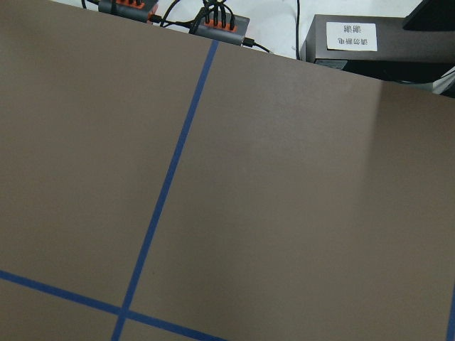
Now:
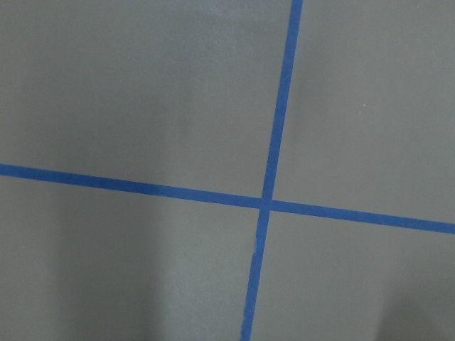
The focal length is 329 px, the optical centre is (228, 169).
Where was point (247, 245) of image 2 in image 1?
out of view
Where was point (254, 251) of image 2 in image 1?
out of view
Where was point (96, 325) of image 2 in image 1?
out of view
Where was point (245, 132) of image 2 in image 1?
out of view
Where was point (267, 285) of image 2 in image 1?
out of view
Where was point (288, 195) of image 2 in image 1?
out of view
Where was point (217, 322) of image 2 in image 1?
out of view
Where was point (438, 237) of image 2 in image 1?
out of view
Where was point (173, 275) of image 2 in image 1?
out of view
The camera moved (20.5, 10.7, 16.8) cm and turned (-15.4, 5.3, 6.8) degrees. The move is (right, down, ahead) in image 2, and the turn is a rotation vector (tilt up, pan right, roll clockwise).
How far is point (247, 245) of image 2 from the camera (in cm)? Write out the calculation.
Same point in image 1: out of view, so can't triangulate
Depth ≈ 30.4 cm
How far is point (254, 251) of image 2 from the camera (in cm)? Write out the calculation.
Same point in image 1: out of view, so can't triangulate
Depth ≈ 30.5 cm
